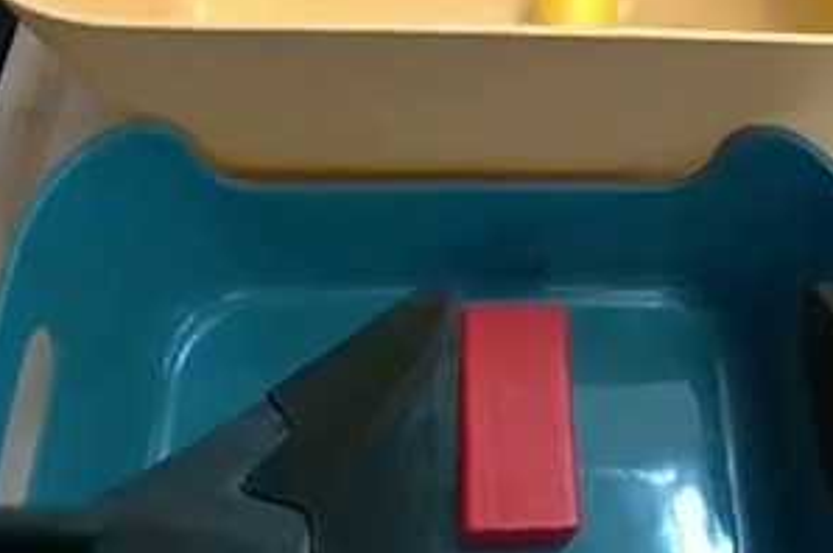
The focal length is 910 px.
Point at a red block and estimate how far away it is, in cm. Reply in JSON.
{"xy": [515, 420], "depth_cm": 23.9}
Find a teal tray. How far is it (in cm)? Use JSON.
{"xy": [93, 336], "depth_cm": 22.5}
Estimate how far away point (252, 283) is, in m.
0.27
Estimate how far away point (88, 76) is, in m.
0.21
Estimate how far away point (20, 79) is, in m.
0.31
